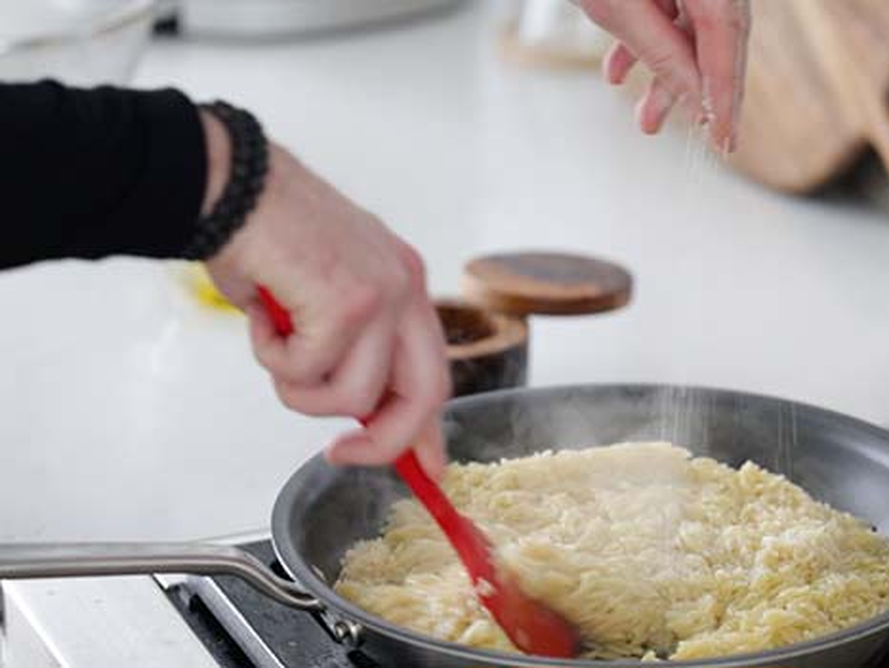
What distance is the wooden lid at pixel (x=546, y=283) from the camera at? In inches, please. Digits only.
78.1
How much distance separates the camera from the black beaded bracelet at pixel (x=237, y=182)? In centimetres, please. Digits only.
142.3
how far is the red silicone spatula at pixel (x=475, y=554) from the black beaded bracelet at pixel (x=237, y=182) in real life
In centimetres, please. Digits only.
22.3
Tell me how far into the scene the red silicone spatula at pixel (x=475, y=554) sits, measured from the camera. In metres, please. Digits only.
1.549
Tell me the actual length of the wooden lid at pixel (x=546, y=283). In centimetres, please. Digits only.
9.4
